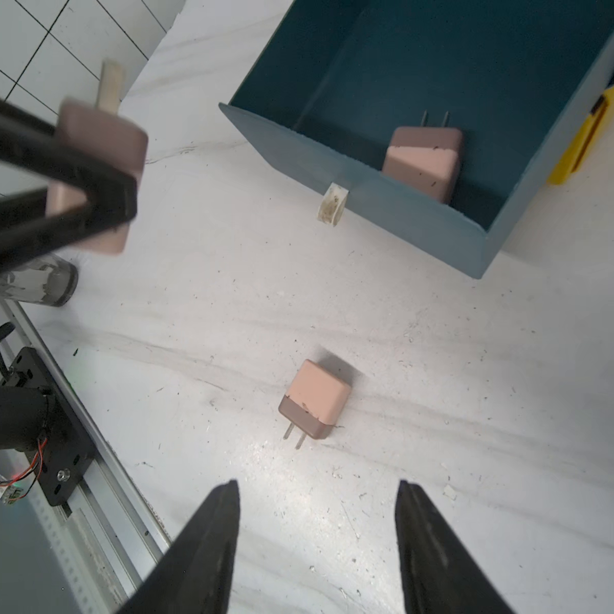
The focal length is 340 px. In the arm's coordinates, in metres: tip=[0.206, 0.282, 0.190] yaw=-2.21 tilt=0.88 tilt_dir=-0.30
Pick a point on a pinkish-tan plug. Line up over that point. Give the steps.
Pinkish-tan plug: at (314, 401)
Spot straight below the gripper: (411, 465)
Error right in the image ≈ -0.066 m
Error up in the image ≈ 0.042 m
Image right, in the arm's axes = (cos(yaw), sin(yaw)) = (cos(-2.21), sin(-2.21)) = (-0.597, -0.803)
Image up, in the arm's axes = (-sin(yaw), cos(yaw)) = (0.803, -0.597)
Move = error right × image right + error up × image up = -0.066 × (-0.597, -0.803) + 0.042 × (0.803, -0.597) = (0.073, 0.028) m
New position = tip + move = (0.206, 0.282) + (0.073, 0.028) = (0.279, 0.310) m
Length of the move = √(0.073² + 0.028²) = 0.078 m
Lined up to begin with (within 0.02 m)? 0.078 ≥ 0.02, so no
